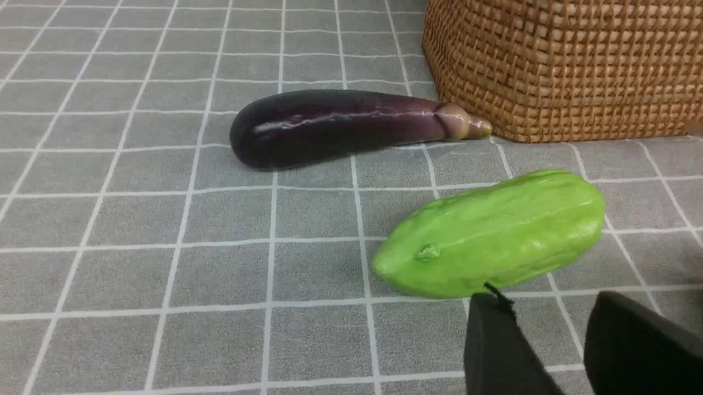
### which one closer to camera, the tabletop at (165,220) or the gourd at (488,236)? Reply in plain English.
Comparing the tabletop at (165,220) with the gourd at (488,236), the nearer to the camera is the gourd.

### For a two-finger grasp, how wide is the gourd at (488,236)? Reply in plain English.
Measured across, the gourd at (488,236) comes to 4.8 cm.

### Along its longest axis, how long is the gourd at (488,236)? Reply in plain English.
Judging from the image, the gourd at (488,236) is about 11.6 cm long.

